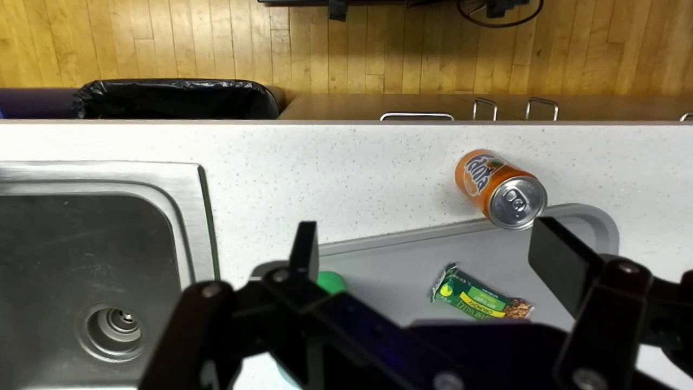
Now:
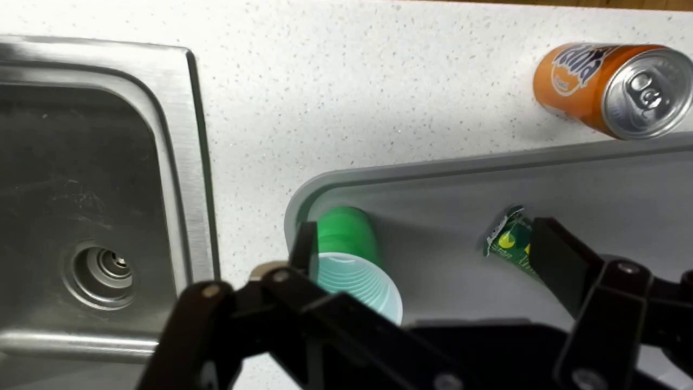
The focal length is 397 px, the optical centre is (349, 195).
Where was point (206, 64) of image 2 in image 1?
[213, 174]
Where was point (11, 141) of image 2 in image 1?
[43, 230]
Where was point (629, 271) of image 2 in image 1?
on the gripper
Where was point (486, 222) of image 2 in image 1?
[432, 276]
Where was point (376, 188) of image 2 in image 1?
[346, 256]
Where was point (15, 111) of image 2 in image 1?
[50, 208]
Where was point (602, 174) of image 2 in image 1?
[511, 236]
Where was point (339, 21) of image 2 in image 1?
[312, 141]
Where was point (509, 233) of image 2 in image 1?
[447, 284]
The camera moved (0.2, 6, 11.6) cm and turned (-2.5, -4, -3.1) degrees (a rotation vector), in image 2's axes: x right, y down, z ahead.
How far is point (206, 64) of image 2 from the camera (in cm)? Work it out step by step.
In image 1: (213, 174)
Lens distortion: small
Without the rotation = (213, 174) rotated by (2.5, 4, 3.1) degrees = (245, 151)
Disparity in y = 151 − 64 = 87 px
Pixels from centre = 151 − 195 = -44 px
Depth = (focal length × move down − pixels from centre × move ahead) / disparity = (397 × 6 − (-44) × 11.6) / 87 = (2382 − (-510.4)) / 87 = 2892.4 / 87 = 33.2 cm
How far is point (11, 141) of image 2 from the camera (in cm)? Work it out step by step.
In image 1: (43, 230)
Lens distortion: small
Without the rotation = (43, 230) rotated by (2.5, 4, 3.1) degrees = (85, 196)
Disparity in x = 85 − 11 = 74 px
Pixels from centre = 85 − 349 = -264 px
Depth = (focal length × move right − pixels from centre × move ahead) / disparity = (397 × 0.2 − (-264) × 11.6) / 74 = (79.4 − (-3062.4)) / 74 = 3141.8 / 74 = 42.5 cm
